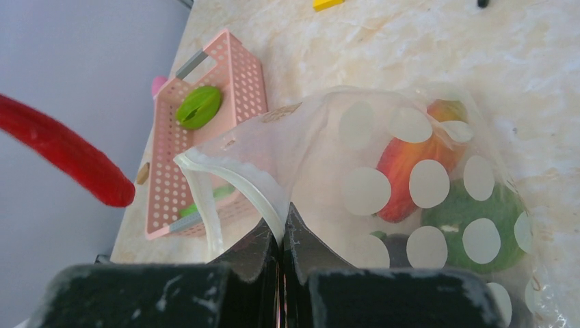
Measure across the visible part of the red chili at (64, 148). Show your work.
True span: about 2.6 cm
Opposite edges: (53, 165), (76, 133)
Span in pixels = sqrt((76 - 53)^2 + (165 - 133)^2) = 39 px
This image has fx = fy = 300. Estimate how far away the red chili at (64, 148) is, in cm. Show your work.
Depth = focal length * true span / span in pixels = 300 * 2.6 / 39 = 20.0 cm
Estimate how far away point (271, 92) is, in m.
0.484
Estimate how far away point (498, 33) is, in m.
0.291
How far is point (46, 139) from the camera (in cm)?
19.2
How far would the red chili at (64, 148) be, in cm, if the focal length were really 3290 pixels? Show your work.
Depth = focal length * true span / span in pixels = 3290 * 2.6 / 39 = 219.3 cm
